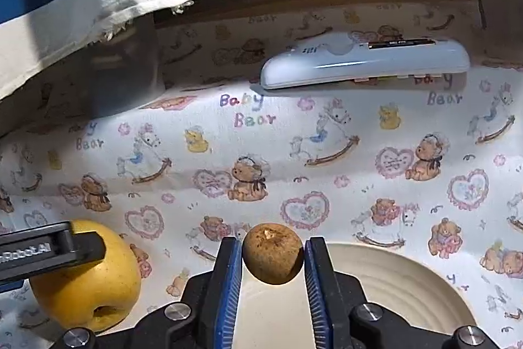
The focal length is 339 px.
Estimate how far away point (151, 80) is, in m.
0.26
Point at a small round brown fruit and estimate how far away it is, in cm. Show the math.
Location: (273, 254)
Endpoints: (273, 222), (273, 285)
Apparent size = 285 - 222 = 63 px
Physical size ~ 2.3 cm
Distance from the camera = focal length * physical size / apparent size = 339 * 2.3 / 63 = 12.4 cm
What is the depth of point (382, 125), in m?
0.22
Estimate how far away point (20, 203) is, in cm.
26.9
